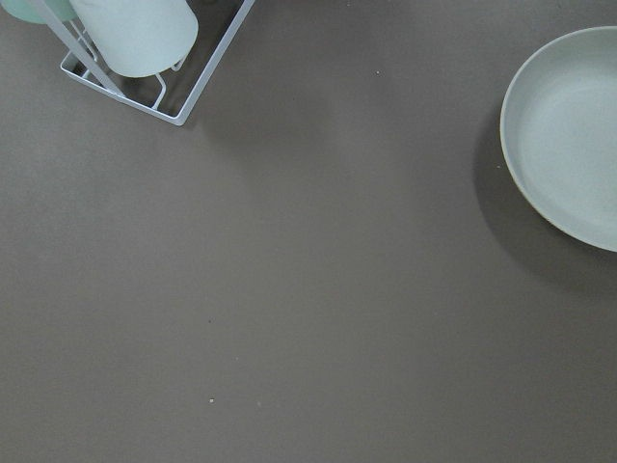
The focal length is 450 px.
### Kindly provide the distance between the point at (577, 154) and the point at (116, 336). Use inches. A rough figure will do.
16 in

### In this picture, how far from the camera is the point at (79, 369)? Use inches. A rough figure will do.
14 in

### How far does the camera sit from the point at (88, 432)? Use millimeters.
351 mm

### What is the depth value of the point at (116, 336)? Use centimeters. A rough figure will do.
37 cm

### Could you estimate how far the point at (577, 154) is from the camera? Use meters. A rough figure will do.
0.38 m

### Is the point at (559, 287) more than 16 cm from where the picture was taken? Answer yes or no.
yes

